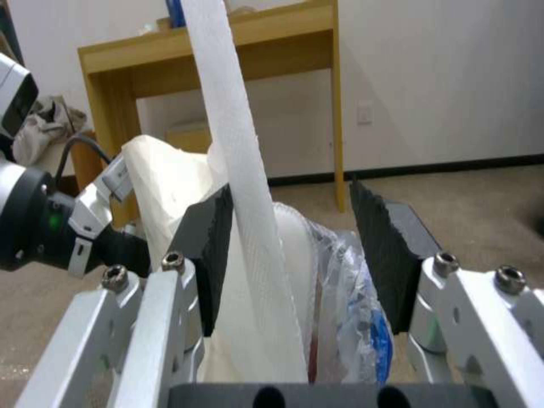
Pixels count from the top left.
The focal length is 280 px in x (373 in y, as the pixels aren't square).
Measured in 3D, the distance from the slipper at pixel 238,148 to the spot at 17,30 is two hundred fifty-seven centimetres.
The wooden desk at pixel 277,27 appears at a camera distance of one hundred twenty-nine centimetres.
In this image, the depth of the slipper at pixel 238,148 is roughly thirteen centimetres.
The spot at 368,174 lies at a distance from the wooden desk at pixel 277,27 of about ninety-seven centimetres.
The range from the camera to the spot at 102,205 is twenty-seven centimetres.
